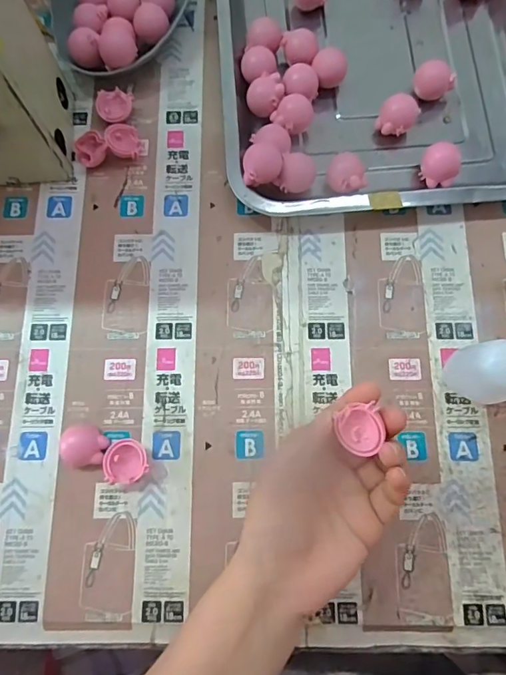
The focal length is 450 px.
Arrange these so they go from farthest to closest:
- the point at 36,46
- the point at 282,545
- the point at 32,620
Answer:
the point at 36,46, the point at 32,620, the point at 282,545

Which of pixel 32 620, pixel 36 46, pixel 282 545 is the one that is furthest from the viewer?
pixel 36 46

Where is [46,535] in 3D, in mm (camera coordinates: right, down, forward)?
(-143, 137, 313)

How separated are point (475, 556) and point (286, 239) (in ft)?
0.863

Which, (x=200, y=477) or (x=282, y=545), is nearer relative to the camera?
(x=282, y=545)

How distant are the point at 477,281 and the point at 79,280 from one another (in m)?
0.311

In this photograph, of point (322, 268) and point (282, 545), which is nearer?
point (282, 545)

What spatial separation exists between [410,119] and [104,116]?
9.88 inches

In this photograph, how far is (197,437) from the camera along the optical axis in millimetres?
327

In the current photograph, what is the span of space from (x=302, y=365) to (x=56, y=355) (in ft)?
0.609

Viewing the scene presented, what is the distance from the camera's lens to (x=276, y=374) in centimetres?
33.8

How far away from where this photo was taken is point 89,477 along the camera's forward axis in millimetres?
318

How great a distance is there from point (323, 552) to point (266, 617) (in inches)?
1.83

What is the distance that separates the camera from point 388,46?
15.79 inches

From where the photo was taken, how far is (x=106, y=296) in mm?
353

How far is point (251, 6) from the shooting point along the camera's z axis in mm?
407

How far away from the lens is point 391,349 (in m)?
0.341

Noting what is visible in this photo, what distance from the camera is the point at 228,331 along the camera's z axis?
34.6cm

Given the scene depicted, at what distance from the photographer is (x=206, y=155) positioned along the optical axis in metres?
0.382

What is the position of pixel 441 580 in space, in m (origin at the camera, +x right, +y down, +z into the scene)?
(0.125, 0.162, 0.302)

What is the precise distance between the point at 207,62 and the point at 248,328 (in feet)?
0.803

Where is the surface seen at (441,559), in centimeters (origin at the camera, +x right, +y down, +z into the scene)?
(12.6, 14.9, 30.5)

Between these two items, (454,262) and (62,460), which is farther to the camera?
(454,262)
